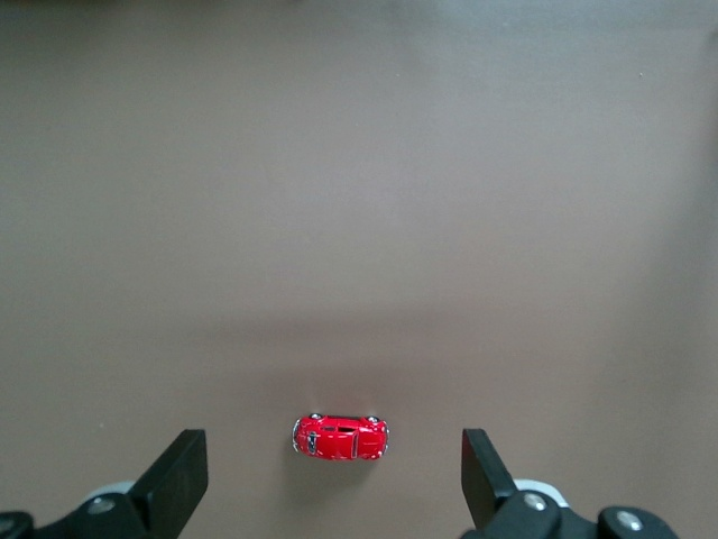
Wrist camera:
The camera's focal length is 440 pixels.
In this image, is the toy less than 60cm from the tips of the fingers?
yes
